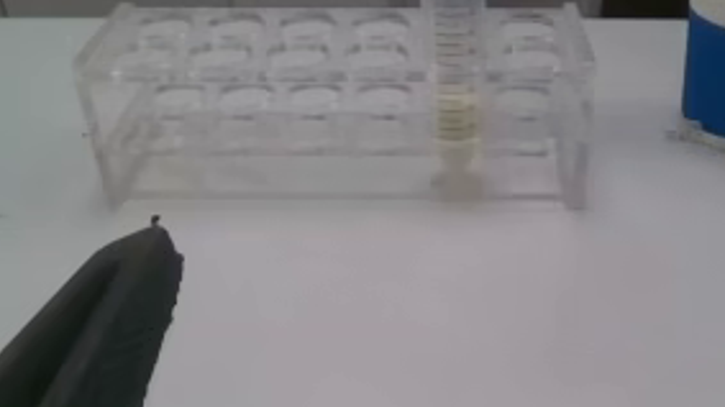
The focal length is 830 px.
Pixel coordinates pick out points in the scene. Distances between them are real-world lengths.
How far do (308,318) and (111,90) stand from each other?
0.154 m

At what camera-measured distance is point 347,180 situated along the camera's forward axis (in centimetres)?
42.7

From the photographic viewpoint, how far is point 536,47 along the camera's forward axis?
1.351 feet

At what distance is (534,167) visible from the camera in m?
0.433

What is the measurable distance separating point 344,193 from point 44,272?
0.145 meters

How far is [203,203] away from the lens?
0.427 meters

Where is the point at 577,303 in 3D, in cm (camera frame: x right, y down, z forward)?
(9.2, 4.3, 34.8)

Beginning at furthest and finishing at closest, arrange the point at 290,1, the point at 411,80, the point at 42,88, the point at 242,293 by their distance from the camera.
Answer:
the point at 290,1, the point at 42,88, the point at 411,80, the point at 242,293

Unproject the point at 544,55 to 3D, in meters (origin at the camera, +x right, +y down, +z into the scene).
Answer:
(0.088, -0.071, 0.406)

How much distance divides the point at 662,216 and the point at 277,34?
21.2 cm

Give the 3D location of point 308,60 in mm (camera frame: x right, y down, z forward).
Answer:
(-25, -68, 416)

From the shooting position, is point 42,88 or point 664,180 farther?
point 42,88

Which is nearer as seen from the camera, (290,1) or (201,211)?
(201,211)

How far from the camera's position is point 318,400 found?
310mm

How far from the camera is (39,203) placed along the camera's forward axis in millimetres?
437

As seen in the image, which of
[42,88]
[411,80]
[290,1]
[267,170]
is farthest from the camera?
[290,1]

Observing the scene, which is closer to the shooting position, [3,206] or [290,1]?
[3,206]

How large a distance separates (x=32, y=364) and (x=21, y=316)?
0.291 metres

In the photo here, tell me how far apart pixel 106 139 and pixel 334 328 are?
161mm

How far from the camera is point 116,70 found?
0.409 metres

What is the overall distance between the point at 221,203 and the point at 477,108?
13.5 cm

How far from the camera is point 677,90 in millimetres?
513

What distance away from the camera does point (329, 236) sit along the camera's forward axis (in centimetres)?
39.6
